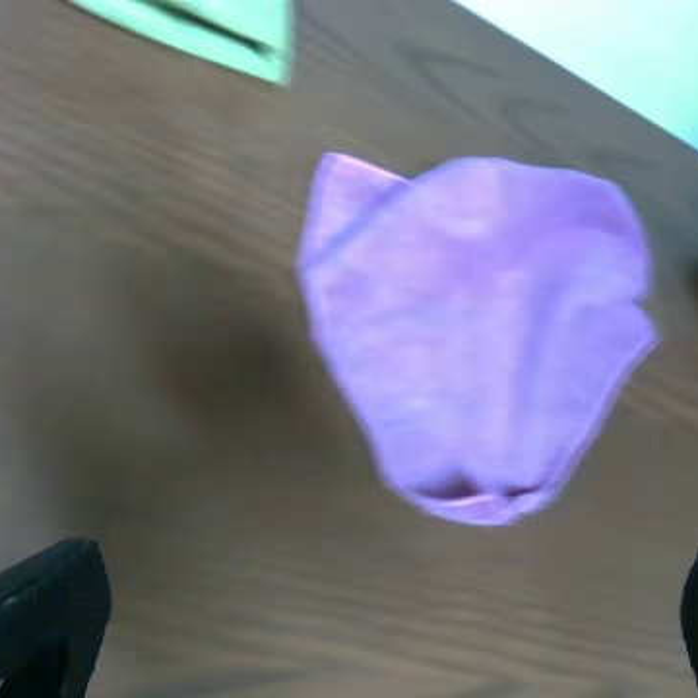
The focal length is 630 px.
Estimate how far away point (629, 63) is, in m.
0.624
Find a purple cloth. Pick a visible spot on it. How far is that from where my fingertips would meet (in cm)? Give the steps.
Where the fingertips would meet: pixel (382, 573), depth ~ 9.5 cm
Purple cloth: pixel (472, 264), depth ~ 40.5 cm
Ahead = object depth - fingertip depth = 40.5 - 9.5 = 31.0 cm
Right of the fingertips ~ 5.5 cm
Down from the fingertips ~ -8.8 cm
Total distance = sqrt(ahead**2 + right**2 + down**2) = sqrt(31.0**2 + 5.5**2 + (-8.8)**2) = 32.7 cm
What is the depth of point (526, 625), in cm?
34.0
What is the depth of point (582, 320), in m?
0.454
